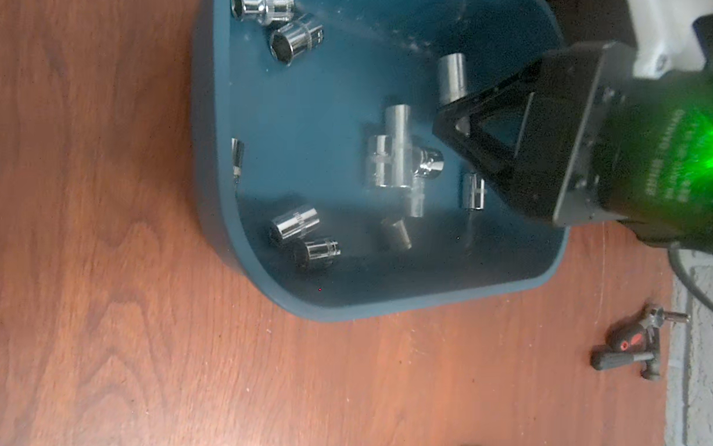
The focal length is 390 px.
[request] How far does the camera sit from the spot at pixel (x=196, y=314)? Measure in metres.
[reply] Around 0.182 meters.
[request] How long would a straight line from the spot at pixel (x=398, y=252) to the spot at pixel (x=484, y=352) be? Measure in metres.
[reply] Around 0.133 meters.
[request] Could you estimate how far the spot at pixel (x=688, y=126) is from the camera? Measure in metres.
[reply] Around 0.162 meters.
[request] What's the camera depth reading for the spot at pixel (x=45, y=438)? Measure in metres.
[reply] Around 0.141 meters.
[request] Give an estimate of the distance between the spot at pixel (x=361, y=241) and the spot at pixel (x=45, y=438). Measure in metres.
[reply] Around 0.180 meters.
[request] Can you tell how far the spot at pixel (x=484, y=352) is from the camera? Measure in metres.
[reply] Around 0.336 meters.
